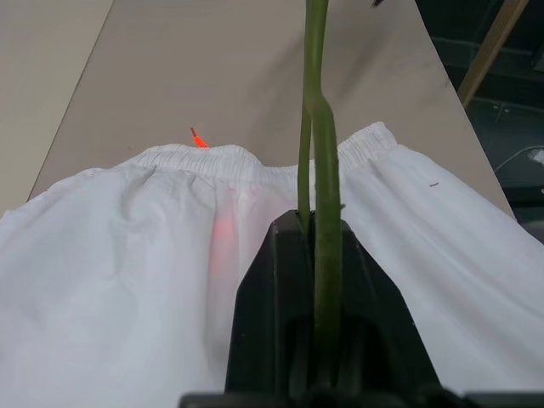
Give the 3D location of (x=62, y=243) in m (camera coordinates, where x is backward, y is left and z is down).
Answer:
(-0.197, 0.122, 0.023)

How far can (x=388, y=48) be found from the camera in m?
0.361

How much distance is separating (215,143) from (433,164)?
0.176m

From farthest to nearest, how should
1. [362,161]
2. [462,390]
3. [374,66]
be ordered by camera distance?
[374,66] > [362,161] > [462,390]

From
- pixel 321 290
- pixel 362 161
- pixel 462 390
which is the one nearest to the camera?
pixel 321 290

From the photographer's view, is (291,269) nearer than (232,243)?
Yes

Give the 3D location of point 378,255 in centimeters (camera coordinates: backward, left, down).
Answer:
(-22.2, -7.1, 3.3)

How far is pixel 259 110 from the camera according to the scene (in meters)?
0.316

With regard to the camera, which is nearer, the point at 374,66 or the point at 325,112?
the point at 325,112

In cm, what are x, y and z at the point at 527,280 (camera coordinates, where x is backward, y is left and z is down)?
(-19.9, -15.3, 4.5)

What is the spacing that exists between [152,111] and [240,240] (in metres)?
0.189

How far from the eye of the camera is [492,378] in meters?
0.182

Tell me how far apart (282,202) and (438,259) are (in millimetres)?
107

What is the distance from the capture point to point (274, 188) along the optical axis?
9.19 inches

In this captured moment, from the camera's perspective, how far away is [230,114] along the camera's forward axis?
0.316 meters

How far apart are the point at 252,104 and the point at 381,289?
28.2cm

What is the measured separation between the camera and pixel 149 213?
20.3 centimetres

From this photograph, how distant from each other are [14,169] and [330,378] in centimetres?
34.1

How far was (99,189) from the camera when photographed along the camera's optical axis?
21.0 cm

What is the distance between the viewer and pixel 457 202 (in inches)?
8.98

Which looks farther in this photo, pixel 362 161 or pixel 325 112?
pixel 362 161

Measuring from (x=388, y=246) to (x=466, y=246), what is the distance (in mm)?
49

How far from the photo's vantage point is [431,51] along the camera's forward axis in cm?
35.5
